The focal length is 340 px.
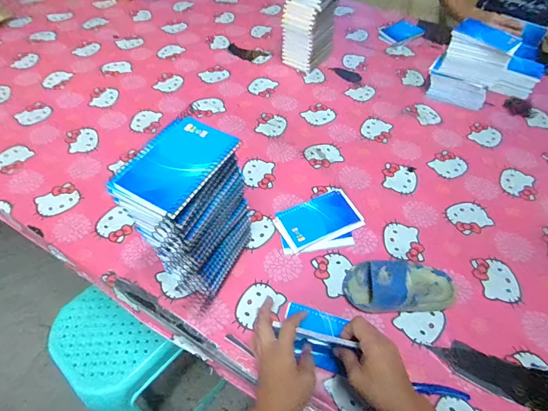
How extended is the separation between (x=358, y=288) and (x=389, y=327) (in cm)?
7.3

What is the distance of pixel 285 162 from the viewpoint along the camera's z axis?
0.76m

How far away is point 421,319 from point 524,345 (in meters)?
0.16

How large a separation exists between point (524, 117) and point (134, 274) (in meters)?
0.98

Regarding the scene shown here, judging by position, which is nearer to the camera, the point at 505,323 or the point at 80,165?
the point at 505,323

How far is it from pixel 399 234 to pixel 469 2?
95.4 cm

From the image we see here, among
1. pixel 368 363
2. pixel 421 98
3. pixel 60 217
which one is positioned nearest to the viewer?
pixel 368 363

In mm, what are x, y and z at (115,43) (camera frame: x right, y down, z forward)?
(-484, -495, 1044)

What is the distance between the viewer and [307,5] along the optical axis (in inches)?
32.65

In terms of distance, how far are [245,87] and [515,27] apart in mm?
815

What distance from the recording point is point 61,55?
3.304ft

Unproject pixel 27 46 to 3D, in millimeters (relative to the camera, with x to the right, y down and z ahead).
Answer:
(-743, -479, 1032)

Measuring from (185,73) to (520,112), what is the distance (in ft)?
2.93

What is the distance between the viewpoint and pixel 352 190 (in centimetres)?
70.1

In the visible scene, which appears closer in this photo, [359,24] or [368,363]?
[368,363]

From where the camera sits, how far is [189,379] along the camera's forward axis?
1259mm

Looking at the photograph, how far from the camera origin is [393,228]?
65.2 cm

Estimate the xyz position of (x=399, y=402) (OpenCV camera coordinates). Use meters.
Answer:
(0.143, 0.224, 0.388)

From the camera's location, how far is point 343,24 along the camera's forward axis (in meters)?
1.12

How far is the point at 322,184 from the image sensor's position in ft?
2.36

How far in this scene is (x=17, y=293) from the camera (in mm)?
1423

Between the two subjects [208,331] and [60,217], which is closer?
[208,331]

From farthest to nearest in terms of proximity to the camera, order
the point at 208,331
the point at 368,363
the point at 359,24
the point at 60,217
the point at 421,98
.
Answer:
the point at 359,24
the point at 421,98
the point at 60,217
the point at 208,331
the point at 368,363
